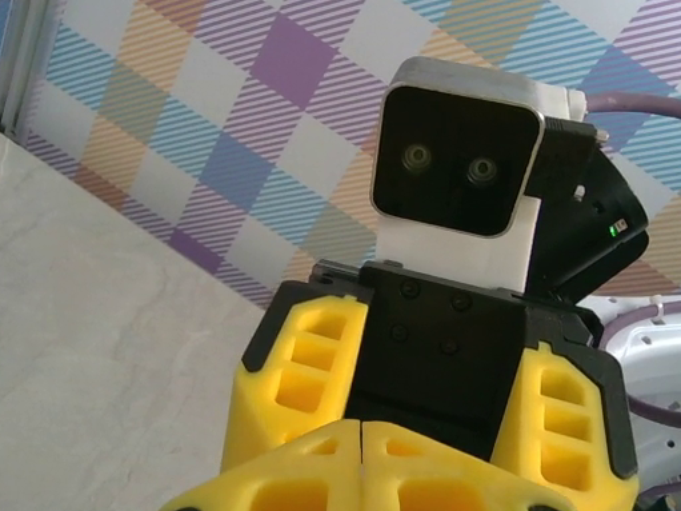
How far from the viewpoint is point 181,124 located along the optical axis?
74.2cm

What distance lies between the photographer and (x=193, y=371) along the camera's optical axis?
1.949 feet

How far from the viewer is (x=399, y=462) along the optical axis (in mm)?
74

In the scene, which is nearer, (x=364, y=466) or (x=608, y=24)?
(x=364, y=466)

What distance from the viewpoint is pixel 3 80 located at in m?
0.746

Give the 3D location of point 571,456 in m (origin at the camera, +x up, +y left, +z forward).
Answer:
(-0.043, -0.049, 0.109)

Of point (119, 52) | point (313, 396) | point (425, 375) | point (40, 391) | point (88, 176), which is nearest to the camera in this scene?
point (313, 396)

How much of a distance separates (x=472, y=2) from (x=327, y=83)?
7.81 inches

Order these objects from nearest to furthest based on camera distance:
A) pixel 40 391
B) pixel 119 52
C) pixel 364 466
pixel 364 466 < pixel 40 391 < pixel 119 52

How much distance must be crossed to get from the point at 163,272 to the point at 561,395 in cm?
63.4

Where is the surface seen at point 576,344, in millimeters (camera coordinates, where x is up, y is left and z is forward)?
(-24, -64, 140)

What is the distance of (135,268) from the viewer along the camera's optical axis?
2.204 feet

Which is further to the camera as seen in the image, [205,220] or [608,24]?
[205,220]

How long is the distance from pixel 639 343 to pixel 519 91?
8.74 inches

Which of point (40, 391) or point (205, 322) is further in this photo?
point (205, 322)

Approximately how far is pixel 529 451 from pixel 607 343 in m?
0.218

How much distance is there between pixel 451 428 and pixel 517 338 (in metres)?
0.039

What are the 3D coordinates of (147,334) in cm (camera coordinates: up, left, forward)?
(-8.9, 21.9, 60.1)

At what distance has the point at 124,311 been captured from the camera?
61.0cm

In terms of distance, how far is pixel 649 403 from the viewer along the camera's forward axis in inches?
13.02

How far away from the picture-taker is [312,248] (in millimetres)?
763

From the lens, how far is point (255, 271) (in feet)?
2.634

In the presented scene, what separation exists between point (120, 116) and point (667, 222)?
754 millimetres
